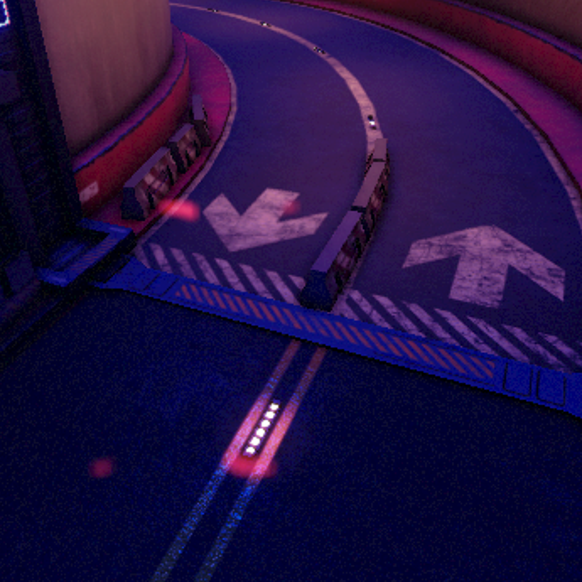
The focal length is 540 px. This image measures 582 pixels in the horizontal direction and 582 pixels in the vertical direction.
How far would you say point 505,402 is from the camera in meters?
8.92

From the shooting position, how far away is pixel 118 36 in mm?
14423

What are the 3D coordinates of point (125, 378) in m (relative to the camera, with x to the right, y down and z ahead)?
(-2.87, 1.51, 8.87)

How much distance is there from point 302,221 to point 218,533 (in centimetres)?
833

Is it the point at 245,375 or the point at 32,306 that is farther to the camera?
the point at 32,306

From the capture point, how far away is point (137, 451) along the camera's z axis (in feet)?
25.2

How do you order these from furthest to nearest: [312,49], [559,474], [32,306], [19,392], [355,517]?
[312,49]
[32,306]
[19,392]
[559,474]
[355,517]

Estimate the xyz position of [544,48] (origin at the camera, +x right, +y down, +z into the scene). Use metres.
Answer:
(8.94, -8.77, 21.87)

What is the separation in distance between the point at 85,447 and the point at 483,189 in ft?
38.9

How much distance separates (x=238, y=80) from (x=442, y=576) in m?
21.1

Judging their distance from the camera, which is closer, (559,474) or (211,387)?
(559,474)

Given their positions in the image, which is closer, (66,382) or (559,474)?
(559,474)

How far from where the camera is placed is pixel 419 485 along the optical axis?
7579mm

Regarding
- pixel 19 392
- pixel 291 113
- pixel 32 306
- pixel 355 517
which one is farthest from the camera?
pixel 291 113

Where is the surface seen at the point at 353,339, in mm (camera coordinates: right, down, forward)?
(1032, 894, 9851)

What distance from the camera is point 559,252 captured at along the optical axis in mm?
12585

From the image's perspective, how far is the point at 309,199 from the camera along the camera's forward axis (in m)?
14.4

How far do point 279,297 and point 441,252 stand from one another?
3908mm

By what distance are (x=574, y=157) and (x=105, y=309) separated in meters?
13.4

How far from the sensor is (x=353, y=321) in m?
10.3

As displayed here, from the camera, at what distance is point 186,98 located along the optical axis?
20228mm

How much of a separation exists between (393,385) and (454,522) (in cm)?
243

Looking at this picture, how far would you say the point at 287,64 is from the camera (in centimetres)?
2509
